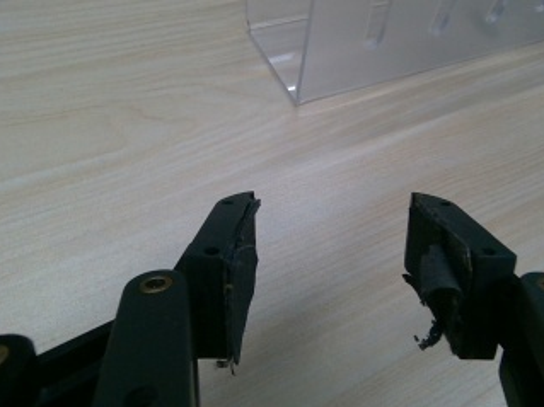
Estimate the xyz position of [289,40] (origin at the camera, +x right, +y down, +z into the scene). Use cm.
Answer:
(1.0, -9.4, 21.2)

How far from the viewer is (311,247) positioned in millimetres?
148

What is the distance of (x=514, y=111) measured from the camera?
0.196m

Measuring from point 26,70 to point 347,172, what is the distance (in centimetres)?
16.2

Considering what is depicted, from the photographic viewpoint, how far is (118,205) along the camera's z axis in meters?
0.153

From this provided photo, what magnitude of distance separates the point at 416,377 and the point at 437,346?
14 millimetres

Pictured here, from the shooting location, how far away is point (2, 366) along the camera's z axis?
56 mm

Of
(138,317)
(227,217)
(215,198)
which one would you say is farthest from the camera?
(215,198)

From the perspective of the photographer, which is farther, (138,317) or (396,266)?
(396,266)

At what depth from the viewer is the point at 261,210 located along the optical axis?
0.510 feet

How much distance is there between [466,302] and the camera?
0.072 m

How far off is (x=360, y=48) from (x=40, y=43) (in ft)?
0.533

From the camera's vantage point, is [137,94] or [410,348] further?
[137,94]

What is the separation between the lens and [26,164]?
0.161 m

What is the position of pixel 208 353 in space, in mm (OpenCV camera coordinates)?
(-13, 31, 77)

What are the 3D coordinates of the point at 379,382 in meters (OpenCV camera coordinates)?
(0.037, 0.061, 0.123)

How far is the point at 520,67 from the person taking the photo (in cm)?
21.6

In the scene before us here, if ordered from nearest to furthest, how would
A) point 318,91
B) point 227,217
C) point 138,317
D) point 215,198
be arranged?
point 138,317 → point 227,217 → point 215,198 → point 318,91

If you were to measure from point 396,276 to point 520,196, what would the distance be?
0.080 meters

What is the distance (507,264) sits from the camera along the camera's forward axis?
0.228 feet

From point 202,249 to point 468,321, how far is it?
2.23 inches

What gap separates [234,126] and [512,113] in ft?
0.503

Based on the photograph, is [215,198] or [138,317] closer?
[138,317]
